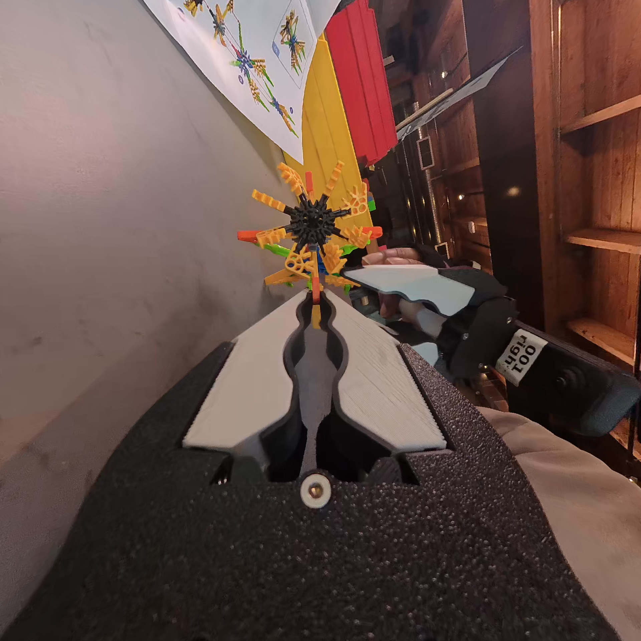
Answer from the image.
Along the camera's viewing axis, point x=177, y=165 is 151 millimetres out.
The nearer to the camera, of point x=508, y=54 and point x=344, y=367, is point x=344, y=367.
In camera coordinates, point x=2, y=116 has a depth of 77 millimetres.
Measured in 3D, the distance from point x=2, y=116 to point x=177, y=165 is 80 millimetres.
The estimated depth of point x=639, y=226 from the camera is 2792 millimetres.
The depth of point x=537, y=273 is 3712 millimetres.
From where the picture was taken, point x=624, y=49 is about 2465 millimetres away.
The Euclidean distance from point x=537, y=273 to point x=344, y=367 measures 4735 millimetres.
